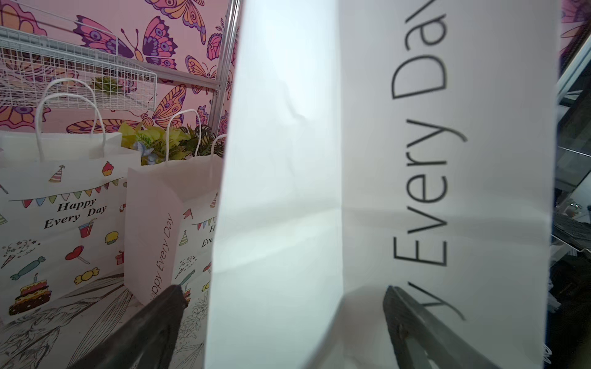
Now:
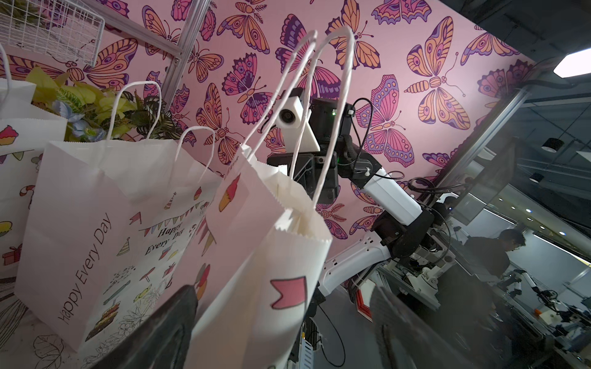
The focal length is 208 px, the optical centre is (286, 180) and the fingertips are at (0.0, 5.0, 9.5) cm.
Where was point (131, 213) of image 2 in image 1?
[184, 210]
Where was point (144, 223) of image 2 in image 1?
[195, 218]
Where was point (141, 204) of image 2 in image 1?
[190, 202]
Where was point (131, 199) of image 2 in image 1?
[183, 199]
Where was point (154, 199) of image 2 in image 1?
[200, 198]
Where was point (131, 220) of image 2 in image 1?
[184, 215]
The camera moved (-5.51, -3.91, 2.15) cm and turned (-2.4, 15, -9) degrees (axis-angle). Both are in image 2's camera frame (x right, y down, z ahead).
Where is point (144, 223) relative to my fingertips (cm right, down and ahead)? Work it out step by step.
In image 1: (195, 218)
Lens distortion: small
With the camera's turn undone = (195, 218) rotated by (2.4, -15, 9) degrees = (115, 193)
Shift in y = 193 − 223 = -30 px
Pixels from centre = 193 − 180 = 13 px
Depth = (focal length × move down − pixels from centre × move ahead) / shift = (208 × (-3.91) − 13 × 2.15) / (-30) = (-813.28 − 27.95) / (-30) = -841.23 / (-30) = 28.0 cm
Right of the camera ≈ -19.1 cm
Down from the camera ≈ 5.4 cm
Offset = (right, down, depth) − fingertips = (-19.1, 5.4, 28.0) − (0.0, 5.0, 9.5) = (-19.1, 0.4, 18.5) cm
Between the fingers? no
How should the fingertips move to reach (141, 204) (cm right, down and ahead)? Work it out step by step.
In image 1: (190, 202)
Lens distortion: small
With the camera's turn undone = (190, 202) rotated by (2.4, -15, 9) degrees = (111, 174)
Shift in x = 111 − 141 = -30 px
Pixels from centre = 111 − 286 = -175 px
Depth = (focal length × move right − pixels from centre × move ahead) / shift = (208 × (-5.51) − (-175) × 2.15) / (-30) = (-1146.08 − (-376.25)) / (-30) = -769.83 / (-30) = 25.7 cm
Right of the camera ≈ -17.8 cm
Down from the camera ≈ 2.7 cm
Offset = (right, down, depth) − fingertips = (-17.8, 2.7, 25.7) − (0.0, 5.0, 9.5) = (-17.8, -2.3, 16.2) cm
Between the fingers? no
